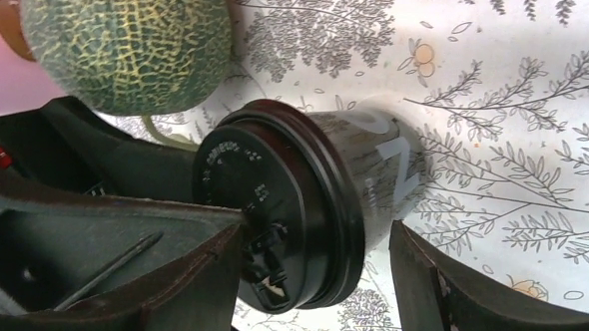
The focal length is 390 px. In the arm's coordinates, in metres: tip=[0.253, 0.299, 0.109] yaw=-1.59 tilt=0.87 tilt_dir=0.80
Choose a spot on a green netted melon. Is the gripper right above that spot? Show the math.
Green netted melon: at (127, 24)
Going straight down, the gripper lands at: (316, 234)
Error right in the image ≈ -0.130 m
Error up in the image ≈ 0.081 m
Image right, in the arm's axes = (cos(yaw), sin(yaw)) = (cos(-1.59), sin(-1.59)) = (-0.019, -1.000)
Image up, in the arm's axes = (-sin(yaw), cos(yaw)) = (1.000, -0.019)
Move = error right · image right + error up · image up = -0.130 · (-0.019, -1.000) + 0.081 · (1.000, -0.019) = (0.083, 0.128) m
Goal = tip + move = (0.253, 0.299) + (0.083, 0.128) = (0.336, 0.427) m
Distance to move = √(0.083² + 0.128²) = 0.153 m
Lined up (within 0.02 m)? 0.153 ≥ 0.02, so no
